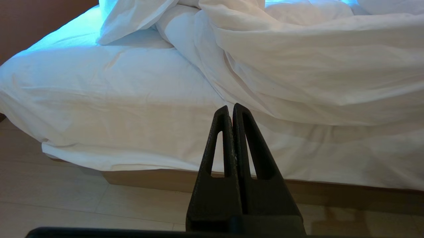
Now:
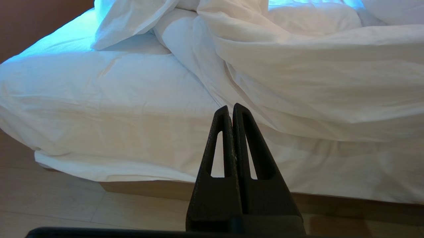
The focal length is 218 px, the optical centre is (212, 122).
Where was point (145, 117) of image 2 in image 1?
[149, 107]
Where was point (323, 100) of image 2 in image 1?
[314, 84]
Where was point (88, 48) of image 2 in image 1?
[94, 43]
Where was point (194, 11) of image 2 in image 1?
[195, 7]
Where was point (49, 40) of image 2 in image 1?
[55, 35]
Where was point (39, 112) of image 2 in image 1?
[48, 103]
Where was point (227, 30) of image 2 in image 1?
[226, 21]
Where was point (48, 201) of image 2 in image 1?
[53, 193]
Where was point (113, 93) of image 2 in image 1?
[118, 84]
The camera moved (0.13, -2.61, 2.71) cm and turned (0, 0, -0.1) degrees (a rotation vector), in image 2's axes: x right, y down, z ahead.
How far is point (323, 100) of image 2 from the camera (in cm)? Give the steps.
Match in image 1: (314, 84)
Lens distortion: small
Without the rotation = (314, 84) rotated by (0, 0, 0.1) degrees = (314, 84)
Shift in y = 84 - 100 = -16 px
Pixels from centre = 84 - 122 = -38 px
Depth = (focal length * move down - pixels from centre * move ahead) / shift = (218 * (-2.61) - (-38) * 2.71) / (-16) = (-568.98 - (-102.98)) / (-16) = -466 / (-16) = 29.1 cm
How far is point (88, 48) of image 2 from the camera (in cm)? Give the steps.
Match in image 1: (94, 43)
Lens distortion: small
Without the rotation = (94, 43) rotated by (0, 0, 0.1) degrees = (94, 43)
Shift in x = 94 - 88 = 6 px, too small to triangulate
Depth ~ 62.9 cm
